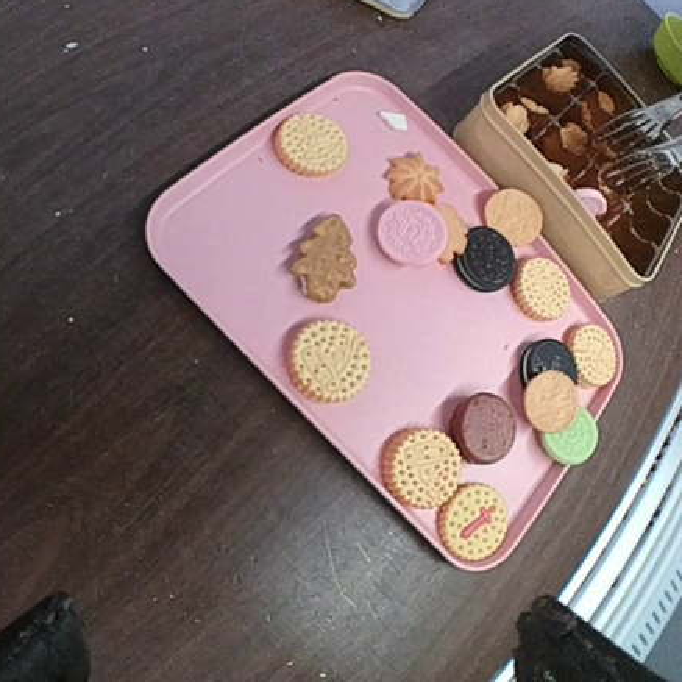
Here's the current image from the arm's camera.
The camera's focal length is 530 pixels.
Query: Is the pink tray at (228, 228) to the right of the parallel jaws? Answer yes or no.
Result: no
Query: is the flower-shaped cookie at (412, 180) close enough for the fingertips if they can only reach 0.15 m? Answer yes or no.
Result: no
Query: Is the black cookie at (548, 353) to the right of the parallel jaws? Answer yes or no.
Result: yes
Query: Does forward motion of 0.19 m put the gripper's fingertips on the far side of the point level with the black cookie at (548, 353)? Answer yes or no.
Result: no
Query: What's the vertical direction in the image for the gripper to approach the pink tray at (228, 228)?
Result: up
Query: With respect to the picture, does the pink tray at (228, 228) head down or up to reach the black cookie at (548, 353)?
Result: down
